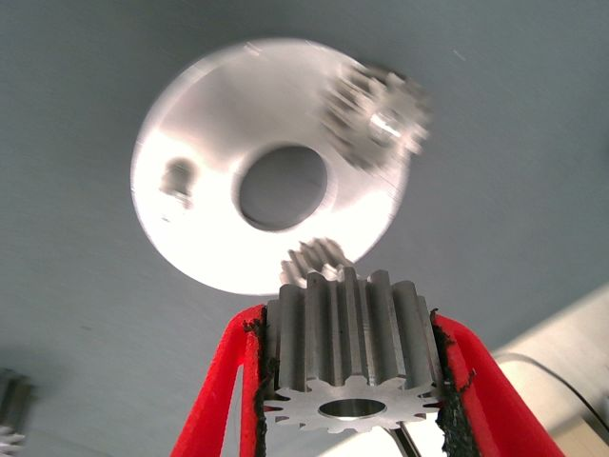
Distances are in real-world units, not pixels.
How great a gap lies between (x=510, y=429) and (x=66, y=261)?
0.19 meters

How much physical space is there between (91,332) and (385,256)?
184 millimetres

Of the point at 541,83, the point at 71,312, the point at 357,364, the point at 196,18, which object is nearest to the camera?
the point at 357,364

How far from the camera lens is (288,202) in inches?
7.97

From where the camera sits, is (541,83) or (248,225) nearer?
(248,225)

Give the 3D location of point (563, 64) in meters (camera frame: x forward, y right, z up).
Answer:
(0.217, 0.149, 0.100)

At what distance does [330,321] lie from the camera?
81mm

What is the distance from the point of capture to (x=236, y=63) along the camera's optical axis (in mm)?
151

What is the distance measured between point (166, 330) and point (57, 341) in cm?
5.5

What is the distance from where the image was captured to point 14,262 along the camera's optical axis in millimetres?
168

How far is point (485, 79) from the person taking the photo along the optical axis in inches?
8.04

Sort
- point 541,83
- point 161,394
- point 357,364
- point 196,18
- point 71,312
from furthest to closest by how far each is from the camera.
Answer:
point 161,394, point 541,83, point 71,312, point 196,18, point 357,364

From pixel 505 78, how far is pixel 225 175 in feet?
0.54

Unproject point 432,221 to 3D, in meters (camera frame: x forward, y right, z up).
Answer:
(0.252, 0.082, 0.008)

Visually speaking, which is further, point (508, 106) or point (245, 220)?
point (508, 106)

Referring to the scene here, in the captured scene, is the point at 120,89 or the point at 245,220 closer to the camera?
the point at 120,89

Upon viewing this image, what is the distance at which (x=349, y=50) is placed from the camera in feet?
0.56

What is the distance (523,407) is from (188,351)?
0.703 feet

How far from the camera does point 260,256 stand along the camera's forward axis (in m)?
0.21

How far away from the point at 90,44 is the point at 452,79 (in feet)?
0.55

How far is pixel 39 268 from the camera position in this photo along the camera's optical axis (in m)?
0.17

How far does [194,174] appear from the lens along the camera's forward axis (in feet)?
0.56

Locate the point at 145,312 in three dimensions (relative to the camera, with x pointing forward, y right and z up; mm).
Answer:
(209, -94, -45)
